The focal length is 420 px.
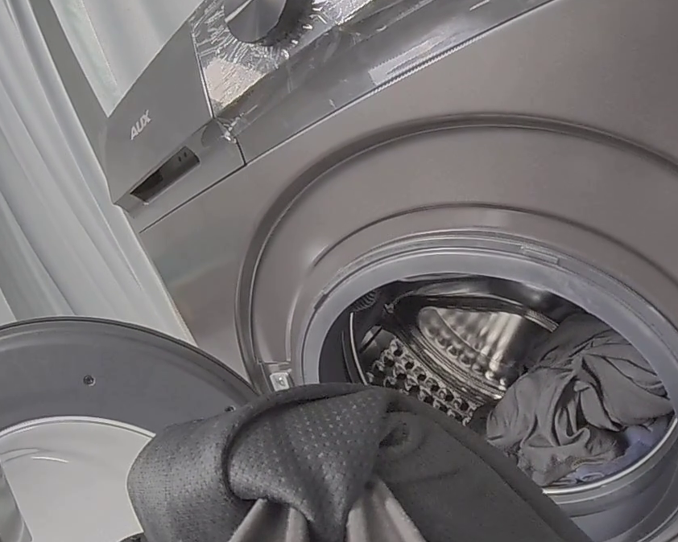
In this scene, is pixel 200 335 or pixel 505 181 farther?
pixel 200 335

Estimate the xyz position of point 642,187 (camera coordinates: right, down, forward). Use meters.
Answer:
(0.142, -0.037, 0.169)

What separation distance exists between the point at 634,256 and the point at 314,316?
223 millimetres

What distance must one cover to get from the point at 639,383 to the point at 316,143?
36.2cm

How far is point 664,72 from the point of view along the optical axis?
138mm

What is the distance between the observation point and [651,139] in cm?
15.5

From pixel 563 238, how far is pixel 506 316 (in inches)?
15.28

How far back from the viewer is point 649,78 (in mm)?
143

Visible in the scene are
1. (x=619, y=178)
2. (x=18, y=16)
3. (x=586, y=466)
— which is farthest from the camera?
(x=18, y=16)

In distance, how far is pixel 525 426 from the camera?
42.8 centimetres

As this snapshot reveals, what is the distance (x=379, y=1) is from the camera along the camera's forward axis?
18.1 centimetres

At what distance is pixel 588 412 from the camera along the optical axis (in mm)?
383

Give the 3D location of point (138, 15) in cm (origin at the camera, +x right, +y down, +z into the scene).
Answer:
(-57.2, -73.2, 99.6)

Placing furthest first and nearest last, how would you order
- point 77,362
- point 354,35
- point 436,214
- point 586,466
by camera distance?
1. point 586,466
2. point 77,362
3. point 436,214
4. point 354,35

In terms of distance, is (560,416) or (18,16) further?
(18,16)

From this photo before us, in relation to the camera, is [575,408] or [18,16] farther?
[18,16]

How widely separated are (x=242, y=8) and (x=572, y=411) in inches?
17.56

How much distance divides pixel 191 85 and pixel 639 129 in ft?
0.924

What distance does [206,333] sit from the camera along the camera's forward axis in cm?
43.3

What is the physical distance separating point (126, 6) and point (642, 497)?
1.479m

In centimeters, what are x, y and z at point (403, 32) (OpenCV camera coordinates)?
(3.3, -11.8, 18.8)

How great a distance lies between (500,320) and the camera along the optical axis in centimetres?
57.7

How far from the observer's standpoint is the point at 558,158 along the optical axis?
186 mm
